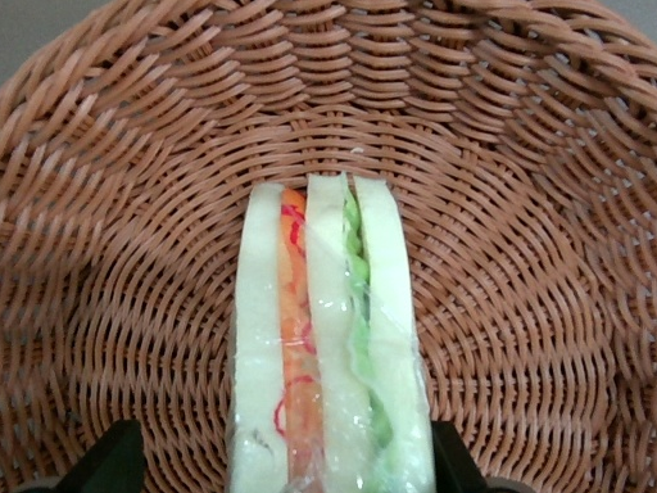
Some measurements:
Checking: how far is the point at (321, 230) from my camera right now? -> 6 inches
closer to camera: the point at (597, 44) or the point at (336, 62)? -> the point at (597, 44)
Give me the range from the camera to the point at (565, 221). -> 7 inches
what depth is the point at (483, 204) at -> 7 inches
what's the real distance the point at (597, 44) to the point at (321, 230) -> 4 inches
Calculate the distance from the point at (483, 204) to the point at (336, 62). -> 3 inches
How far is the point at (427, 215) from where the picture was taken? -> 7 inches
